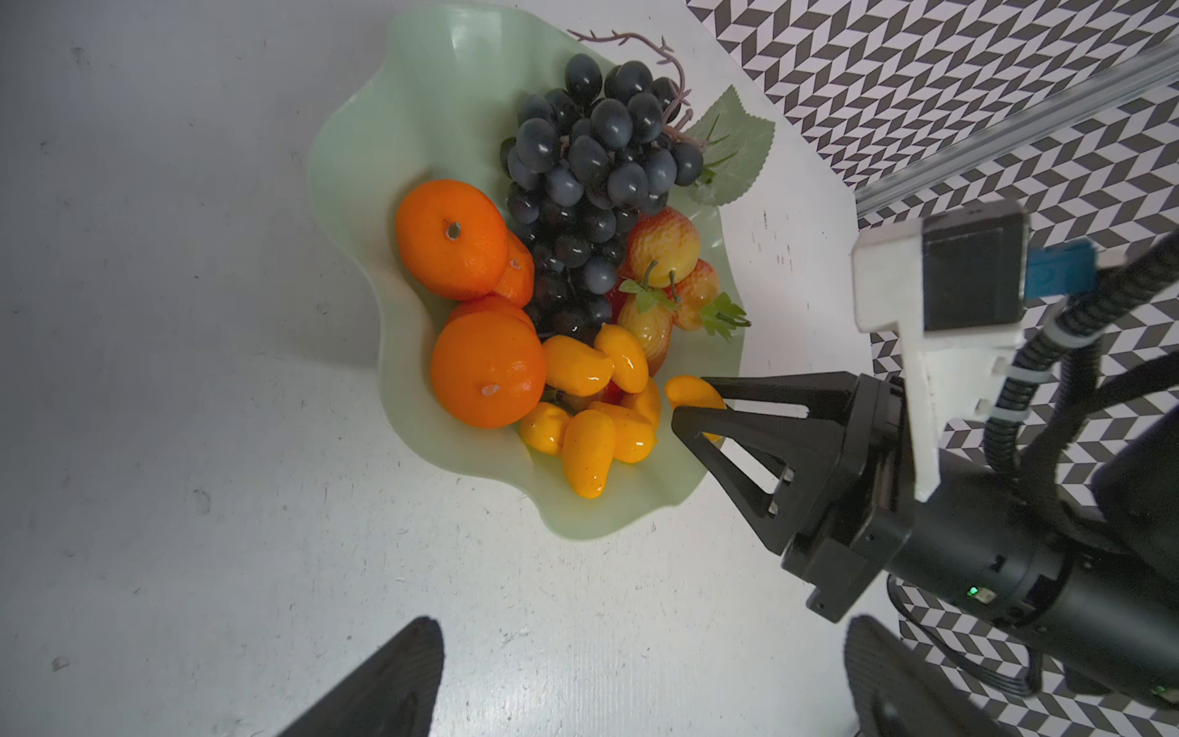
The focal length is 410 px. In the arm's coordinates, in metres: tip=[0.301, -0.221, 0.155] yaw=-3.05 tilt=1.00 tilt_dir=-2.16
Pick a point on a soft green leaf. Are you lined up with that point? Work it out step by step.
Soft green leaf: pixel (739, 136)
Where the gripper would land if it went straight down: (421, 564)
Gap right in the image ~ 0.099 m
Gap up in the image ~ 0.200 m
Image right, in the arm's axes = (cos(yaw), sin(yaw)) = (cos(-3.05), sin(-3.05)) = (-0.996, -0.091)
Image up, in the arm's axes = (-sin(yaw), cos(yaw)) = (0.091, -0.996)
Move = gap right * image right + gap up * image up = 0.099 * (-0.996, -0.091) + 0.200 * (0.091, -0.996) = (-0.080, -0.208) m
New position = tip + move = (0.301, -0.221) + (-0.080, -0.208) = (0.221, -0.429) m
Length of the move = sqrt((-0.080)**2 + (-0.208)**2) = 0.223 m
Lined up (within 0.02 m)? 0.223 >= 0.02, so no
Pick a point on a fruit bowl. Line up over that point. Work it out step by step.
Fruit bowl: pixel (424, 124)
Where the gripper would land if it went straight down: (421, 564)
Gap right in the image ~ -0.034 m
Gap up in the image ~ 0.161 m
Image right, in the arm's axes = (cos(yaw), sin(yaw)) = (cos(-3.05), sin(-3.05)) = (-0.996, -0.091)
Image up, in the arm's axes = (-sin(yaw), cos(yaw)) = (0.091, -0.996)
Move = gap right * image right + gap up * image up = -0.034 * (-0.996, -0.091) + 0.161 * (0.091, -0.996) = (0.049, -0.157) m
New position = tip + move = (0.301, -0.221) + (0.049, -0.157) = (0.350, -0.378) m
Length of the move = sqrt(0.049**2 + (-0.157)**2) = 0.164 m
Lined up already (within 0.02 m)? 0.164 >= 0.02, so no
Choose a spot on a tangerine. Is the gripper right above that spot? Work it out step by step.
Tangerine: pixel (448, 223)
Where the gripper would land if it went straight down: (421, 564)
Gap right in the image ~ -0.024 m (as if seen from straight overhead; perspective puts the point's pixel right of the landing spot)
Gap up in the image ~ 0.120 m
Image right, in the arm's axes = (cos(yaw), sin(yaw)) = (cos(-3.05), sin(-3.05)) = (-0.996, -0.091)
Image up, in the arm's axes = (-sin(yaw), cos(yaw)) = (0.091, -0.996)
Move = gap right * image right + gap up * image up = -0.024 * (-0.996, -0.091) + 0.120 * (0.091, -0.996) = (0.035, -0.117) m
New position = tip + move = (0.301, -0.221) + (0.035, -0.117) = (0.336, -0.338) m
Length of the move = sqrt(0.035**2 + (-0.117)**2) = 0.122 m
Lined up (within 0.02 m)? 0.122 >= 0.02, so no
